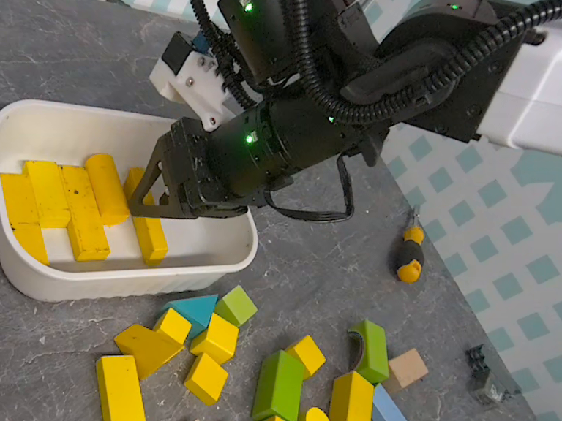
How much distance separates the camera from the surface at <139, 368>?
15.1 inches
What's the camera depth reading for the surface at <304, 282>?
23.6 inches
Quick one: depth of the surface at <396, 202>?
33.6 inches
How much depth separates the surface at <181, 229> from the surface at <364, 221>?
9.8 inches
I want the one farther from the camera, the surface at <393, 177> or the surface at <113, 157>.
the surface at <393, 177>
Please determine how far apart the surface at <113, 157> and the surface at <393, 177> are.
21.3 inches
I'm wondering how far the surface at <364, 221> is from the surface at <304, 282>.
7.6 inches
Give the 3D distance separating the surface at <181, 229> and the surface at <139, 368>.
6.5 inches
